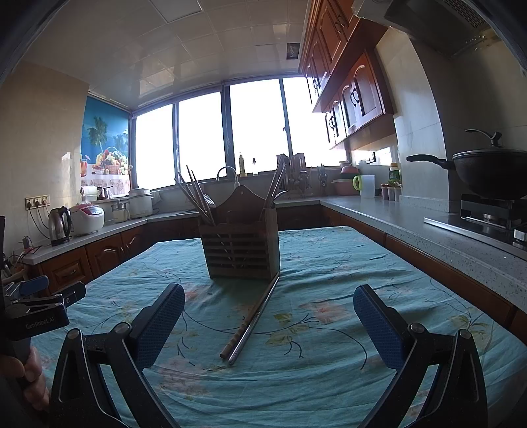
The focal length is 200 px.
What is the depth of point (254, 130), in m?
2.080
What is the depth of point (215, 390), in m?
0.139
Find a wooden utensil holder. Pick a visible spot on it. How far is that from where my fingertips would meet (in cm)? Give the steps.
Where the fingertips would meet: at (269, 281), depth ≈ 12.9 cm
Wooden utensil holder: at (240, 247), depth ≈ 37.8 cm
Ahead = object depth - fingertip depth = 37.8 - 12.9 = 24.9 cm
Right of the fingertips ≈ -5.2 cm
Down from the fingertips ≈ 0.4 cm
Total distance = √(ahead² + right² + down²) = √(24.9² + (-5.2)² + 0.4²) = 25.4 cm
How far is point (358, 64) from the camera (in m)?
0.834
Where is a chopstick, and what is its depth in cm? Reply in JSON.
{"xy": [247, 332], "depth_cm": 22.9}
